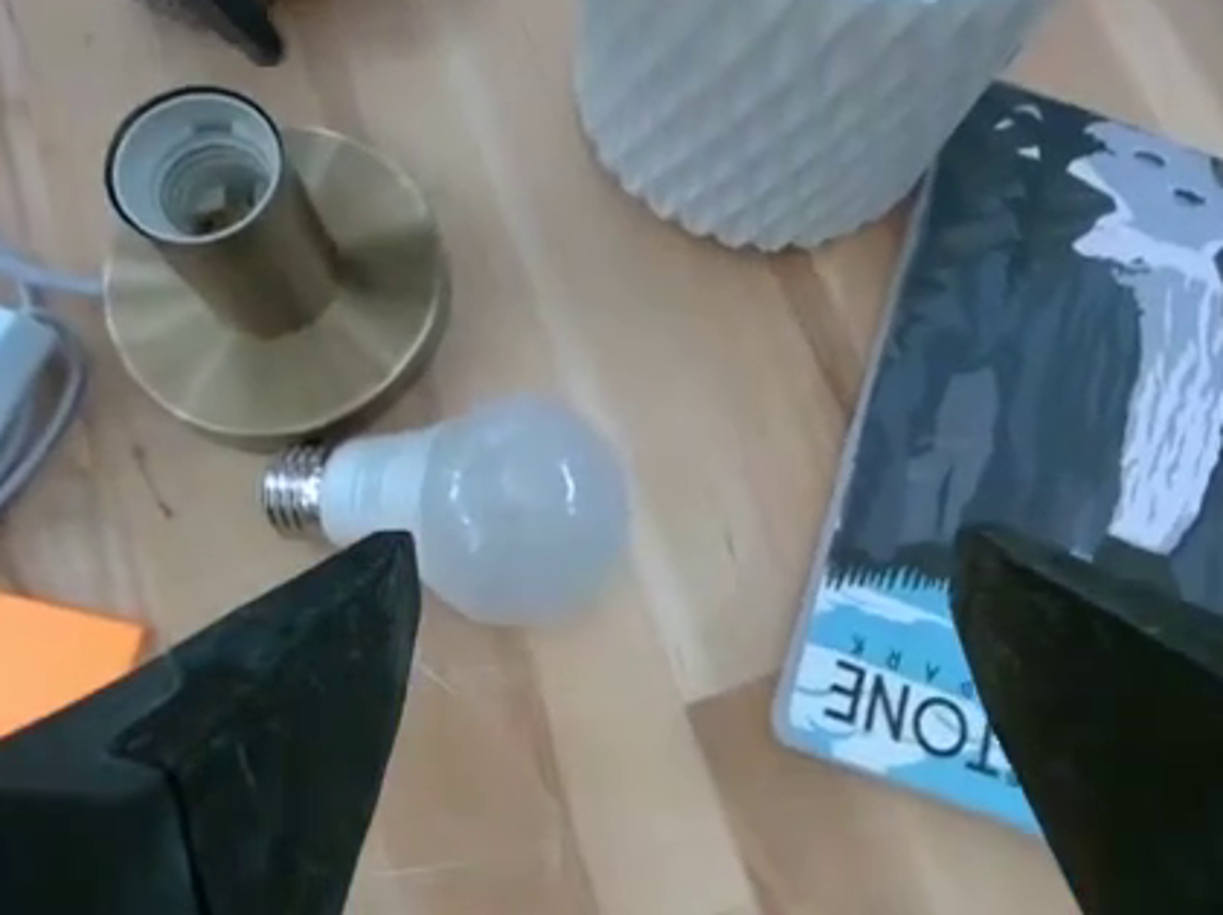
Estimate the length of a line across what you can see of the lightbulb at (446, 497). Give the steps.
Real size: about 4.9 cm
Edges: (429, 429), (477, 620)
Size in the image = sqrt((477 - 429)^2 + (620 - 429)^2) = 197 px
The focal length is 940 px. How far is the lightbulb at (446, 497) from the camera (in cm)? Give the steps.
Depth = focal length * real size / size in the image = 940 * 4.9 / 197 = 23.4 cm
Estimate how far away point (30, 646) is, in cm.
24.7
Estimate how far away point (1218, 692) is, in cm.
6.7
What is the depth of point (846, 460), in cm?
26.9
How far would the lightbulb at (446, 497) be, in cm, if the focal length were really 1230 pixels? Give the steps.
Depth = focal length * real size / size in the image = 1230 * 4.9 / 197 = 30.6 cm
